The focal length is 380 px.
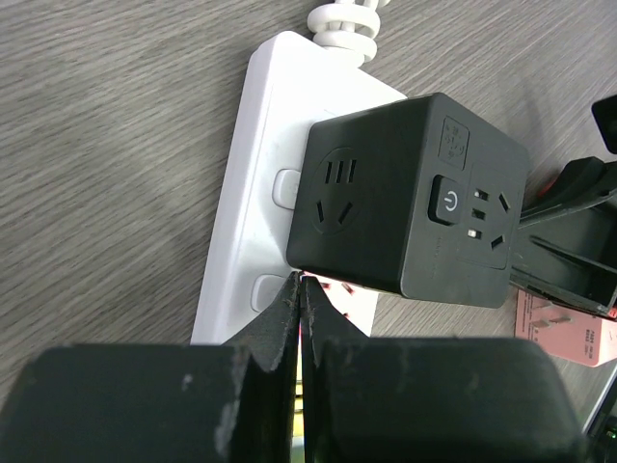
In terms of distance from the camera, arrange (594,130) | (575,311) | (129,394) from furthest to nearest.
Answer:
(594,130) > (575,311) > (129,394)

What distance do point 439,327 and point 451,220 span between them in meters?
0.167

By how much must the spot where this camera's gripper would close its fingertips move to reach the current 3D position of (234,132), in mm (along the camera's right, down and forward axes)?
(-26, -58, 1)

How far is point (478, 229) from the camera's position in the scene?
12.2 cm

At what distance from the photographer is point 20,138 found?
0.125 metres

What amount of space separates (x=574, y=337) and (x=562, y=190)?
111mm

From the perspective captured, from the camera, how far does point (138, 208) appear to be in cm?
14.7

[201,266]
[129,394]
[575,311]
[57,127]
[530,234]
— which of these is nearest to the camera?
[129,394]

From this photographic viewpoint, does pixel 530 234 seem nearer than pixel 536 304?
Yes

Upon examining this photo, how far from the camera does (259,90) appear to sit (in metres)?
0.141

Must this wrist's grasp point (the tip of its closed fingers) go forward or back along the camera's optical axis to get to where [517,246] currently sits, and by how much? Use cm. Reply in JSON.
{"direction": "forward", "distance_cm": 6.3}

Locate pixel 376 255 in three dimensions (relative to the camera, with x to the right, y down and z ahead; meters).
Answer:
(0.019, 0.006, 0.109)

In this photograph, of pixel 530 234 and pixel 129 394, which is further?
pixel 530 234

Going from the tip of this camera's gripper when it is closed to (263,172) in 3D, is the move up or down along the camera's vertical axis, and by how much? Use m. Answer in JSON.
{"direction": "up", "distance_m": 0.041}

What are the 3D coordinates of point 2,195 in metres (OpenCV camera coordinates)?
(-0.101, -0.013, 0.123)

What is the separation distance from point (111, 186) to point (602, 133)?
1.047 ft

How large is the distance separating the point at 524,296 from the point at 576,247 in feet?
0.328

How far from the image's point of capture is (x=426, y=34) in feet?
0.741

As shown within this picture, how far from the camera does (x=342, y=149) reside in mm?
130

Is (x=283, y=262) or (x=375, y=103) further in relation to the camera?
(x=375, y=103)

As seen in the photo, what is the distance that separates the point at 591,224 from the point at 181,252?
225 millimetres

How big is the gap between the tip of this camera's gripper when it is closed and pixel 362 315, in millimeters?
41

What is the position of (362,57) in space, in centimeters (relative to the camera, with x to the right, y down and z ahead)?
(2.4, -8.0, 17.2)

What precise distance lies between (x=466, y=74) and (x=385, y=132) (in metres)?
0.174

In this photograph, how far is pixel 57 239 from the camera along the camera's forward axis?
0.133m

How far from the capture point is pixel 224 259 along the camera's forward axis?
139 millimetres

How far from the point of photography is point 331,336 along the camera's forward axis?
0.084 m
